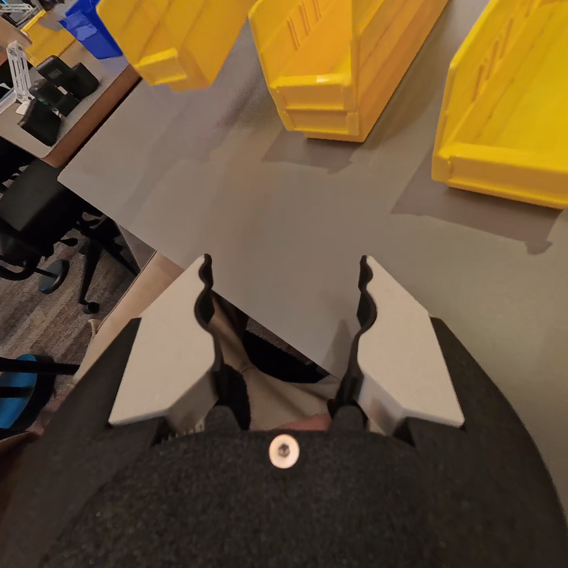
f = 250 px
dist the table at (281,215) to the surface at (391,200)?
0.12 metres
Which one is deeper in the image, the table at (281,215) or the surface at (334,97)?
The table at (281,215)
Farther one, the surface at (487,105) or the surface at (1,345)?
The surface at (1,345)
